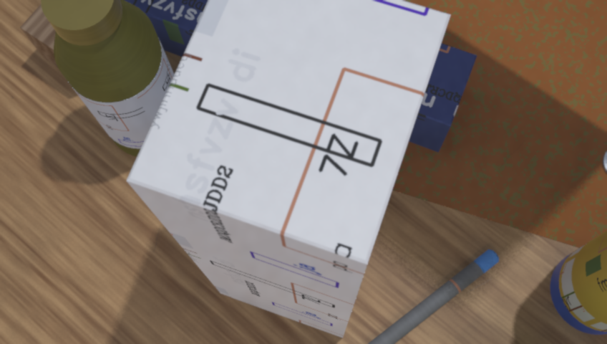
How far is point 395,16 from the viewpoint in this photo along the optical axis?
209 millimetres

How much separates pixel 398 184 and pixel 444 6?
117 mm

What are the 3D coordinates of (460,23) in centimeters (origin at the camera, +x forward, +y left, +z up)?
(43.3, -9.4, 8.9)

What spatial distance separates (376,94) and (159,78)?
173 mm

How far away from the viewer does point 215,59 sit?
0.674ft

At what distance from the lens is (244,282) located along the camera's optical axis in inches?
12.04

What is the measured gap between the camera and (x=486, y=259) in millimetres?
380

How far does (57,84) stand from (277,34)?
25.8cm

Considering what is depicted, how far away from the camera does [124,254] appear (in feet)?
1.290

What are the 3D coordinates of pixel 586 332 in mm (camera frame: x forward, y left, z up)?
(373, -146, -82)

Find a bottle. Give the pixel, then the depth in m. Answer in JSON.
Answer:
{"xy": [112, 64], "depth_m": 0.315}

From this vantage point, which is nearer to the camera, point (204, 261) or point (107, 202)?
point (204, 261)

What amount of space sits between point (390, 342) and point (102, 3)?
0.214 metres

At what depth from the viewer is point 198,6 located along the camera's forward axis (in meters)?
0.394

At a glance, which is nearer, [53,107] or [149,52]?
[149,52]

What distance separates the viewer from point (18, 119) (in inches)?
16.52

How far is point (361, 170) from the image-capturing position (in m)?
0.194

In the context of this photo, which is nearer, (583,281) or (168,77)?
(583,281)
